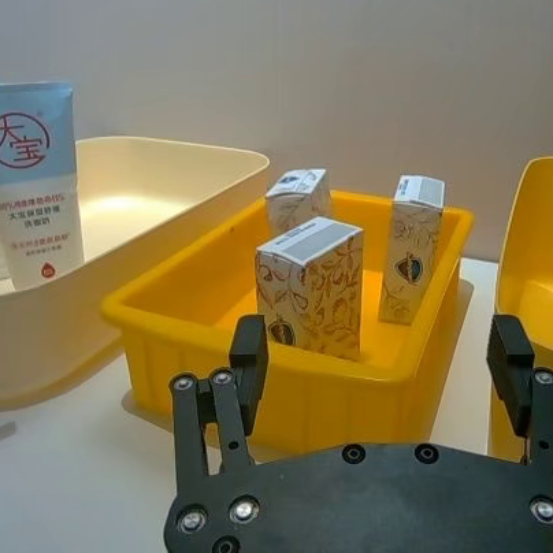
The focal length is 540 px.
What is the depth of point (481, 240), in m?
0.526
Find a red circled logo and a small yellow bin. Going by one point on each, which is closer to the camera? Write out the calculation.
Red circled logo: pixel (17, 136), depth ≈ 36.5 cm
Small yellow bin: pixel (360, 401), depth ≈ 25.5 cm
Compare the depths: 25.5 < 36.5
Answer: small yellow bin
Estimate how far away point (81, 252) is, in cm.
41.3
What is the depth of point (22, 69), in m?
0.664
